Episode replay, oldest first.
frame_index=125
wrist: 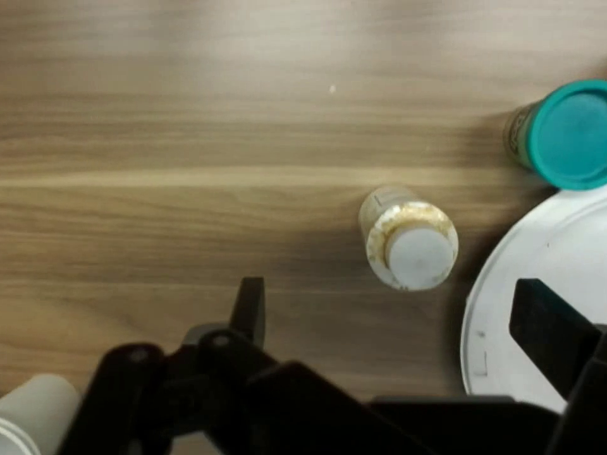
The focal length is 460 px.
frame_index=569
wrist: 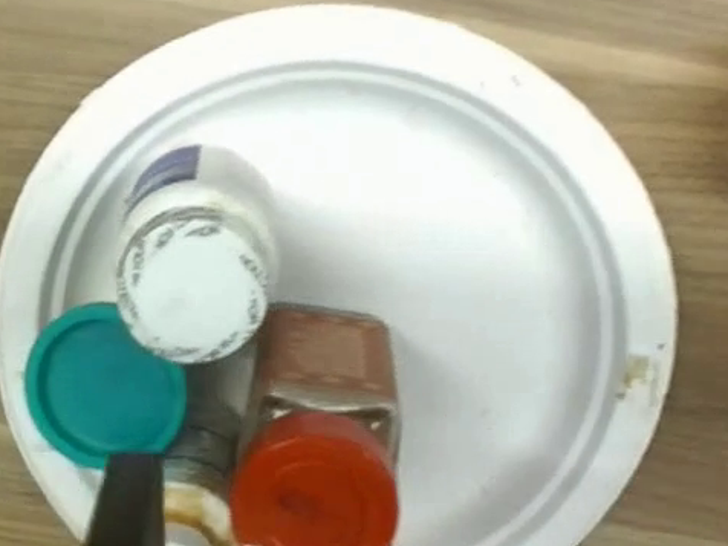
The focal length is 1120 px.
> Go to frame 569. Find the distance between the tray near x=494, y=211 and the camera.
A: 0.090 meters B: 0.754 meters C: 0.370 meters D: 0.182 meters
C
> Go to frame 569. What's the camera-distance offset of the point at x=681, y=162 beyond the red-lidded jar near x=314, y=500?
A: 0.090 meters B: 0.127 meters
A
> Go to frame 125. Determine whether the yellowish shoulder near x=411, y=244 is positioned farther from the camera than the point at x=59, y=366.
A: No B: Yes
A
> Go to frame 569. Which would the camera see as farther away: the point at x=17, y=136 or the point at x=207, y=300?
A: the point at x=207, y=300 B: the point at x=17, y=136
B
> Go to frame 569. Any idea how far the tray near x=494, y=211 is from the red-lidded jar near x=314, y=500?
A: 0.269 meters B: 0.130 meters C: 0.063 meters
B
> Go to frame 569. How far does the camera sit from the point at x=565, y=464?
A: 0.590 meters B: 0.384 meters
B
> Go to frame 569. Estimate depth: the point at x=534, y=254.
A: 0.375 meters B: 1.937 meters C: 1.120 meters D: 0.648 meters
A
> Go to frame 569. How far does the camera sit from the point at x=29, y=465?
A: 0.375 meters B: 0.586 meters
A
